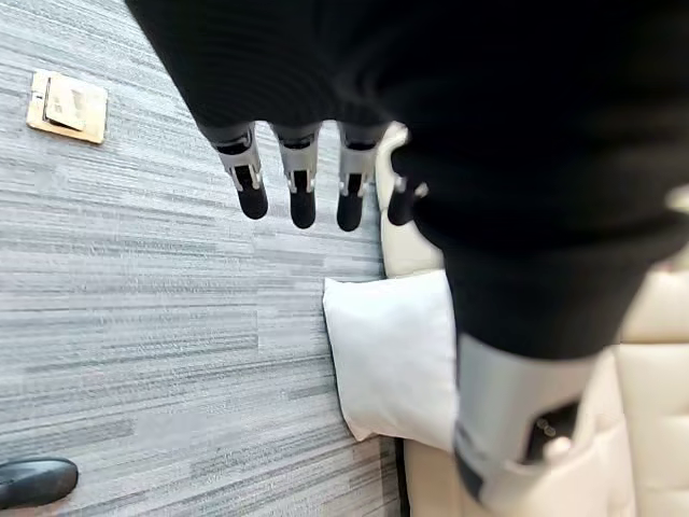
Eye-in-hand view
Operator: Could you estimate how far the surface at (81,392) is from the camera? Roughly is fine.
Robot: The depth is 54 centimeters.
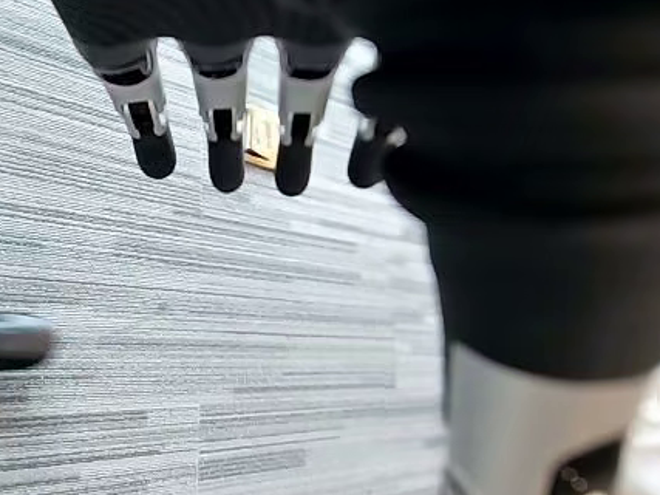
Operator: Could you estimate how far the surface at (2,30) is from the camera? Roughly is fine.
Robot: The depth is 62 centimeters.
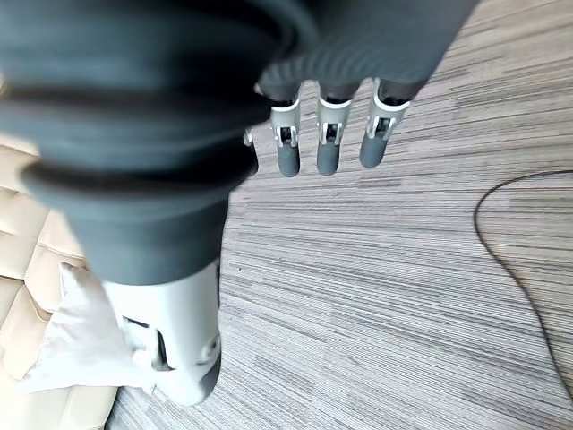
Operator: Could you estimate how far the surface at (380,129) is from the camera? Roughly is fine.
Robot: The depth is 14 centimeters.
